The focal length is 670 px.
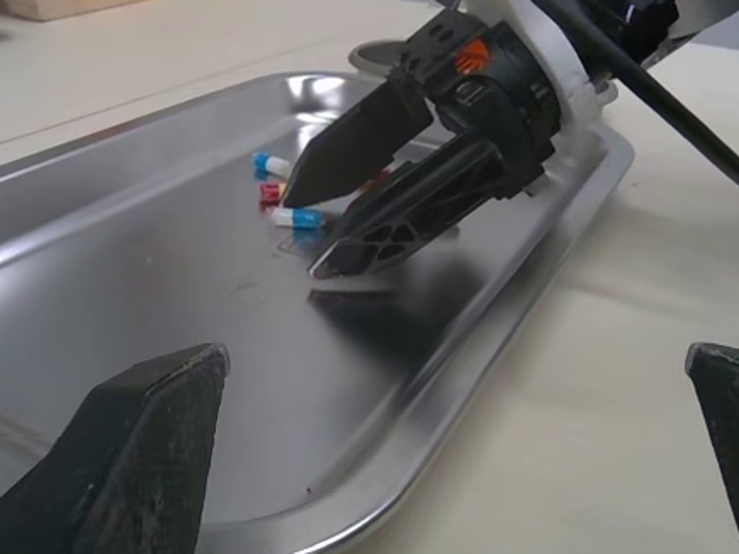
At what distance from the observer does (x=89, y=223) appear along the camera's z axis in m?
0.268

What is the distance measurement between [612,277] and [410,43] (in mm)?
116

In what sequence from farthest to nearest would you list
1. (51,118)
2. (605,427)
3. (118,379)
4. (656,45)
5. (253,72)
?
1. (253,72)
2. (51,118)
3. (656,45)
4. (605,427)
5. (118,379)

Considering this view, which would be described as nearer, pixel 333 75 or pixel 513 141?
pixel 513 141

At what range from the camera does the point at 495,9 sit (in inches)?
8.29

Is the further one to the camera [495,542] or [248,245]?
[248,245]

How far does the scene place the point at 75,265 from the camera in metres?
0.242

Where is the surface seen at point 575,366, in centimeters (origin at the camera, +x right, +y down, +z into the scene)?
(6.5, 2.8, 20.7)

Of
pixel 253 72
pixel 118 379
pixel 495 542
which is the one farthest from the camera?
pixel 253 72

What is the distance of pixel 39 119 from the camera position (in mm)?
375

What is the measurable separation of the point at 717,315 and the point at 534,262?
78 millimetres

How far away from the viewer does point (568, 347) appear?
0.215m

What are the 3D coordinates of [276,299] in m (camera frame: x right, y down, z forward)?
(-0.031, 0.008, 0.228)

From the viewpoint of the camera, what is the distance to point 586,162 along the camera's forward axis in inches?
13.16

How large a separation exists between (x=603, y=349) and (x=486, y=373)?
0.226 ft

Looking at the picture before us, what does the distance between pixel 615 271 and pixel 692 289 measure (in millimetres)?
29

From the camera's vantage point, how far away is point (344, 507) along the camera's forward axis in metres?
0.124

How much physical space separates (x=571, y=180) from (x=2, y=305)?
251 millimetres

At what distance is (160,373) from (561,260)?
6.35 inches

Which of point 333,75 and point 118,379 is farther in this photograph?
point 333,75

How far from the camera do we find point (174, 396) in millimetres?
81

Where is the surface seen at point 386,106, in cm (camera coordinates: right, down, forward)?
(0.6, -6.2, 24.5)

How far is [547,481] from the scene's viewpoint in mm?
164
